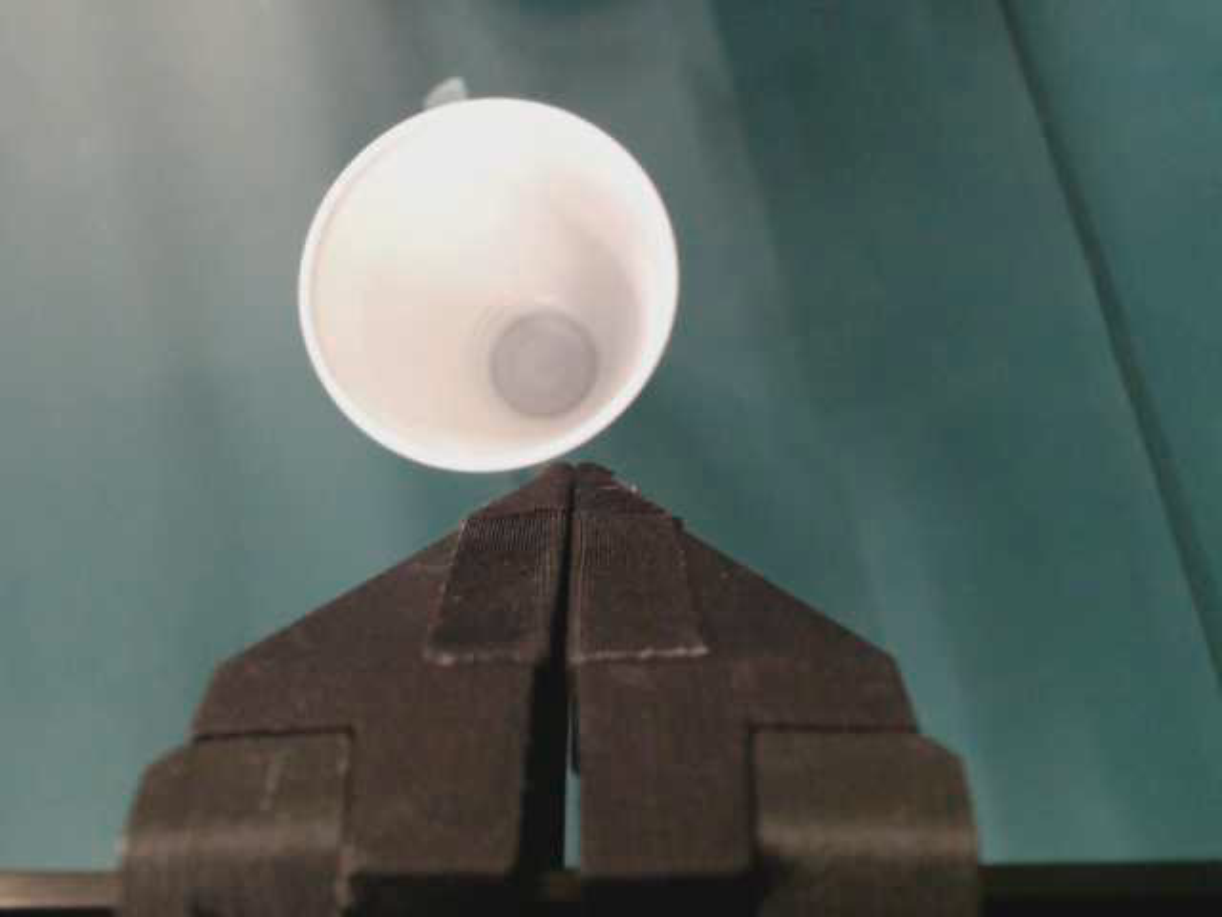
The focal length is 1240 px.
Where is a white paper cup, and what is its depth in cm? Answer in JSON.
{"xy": [491, 285], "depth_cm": 31.5}
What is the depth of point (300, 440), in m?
0.333
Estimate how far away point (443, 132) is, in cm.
26.7
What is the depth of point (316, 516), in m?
0.330
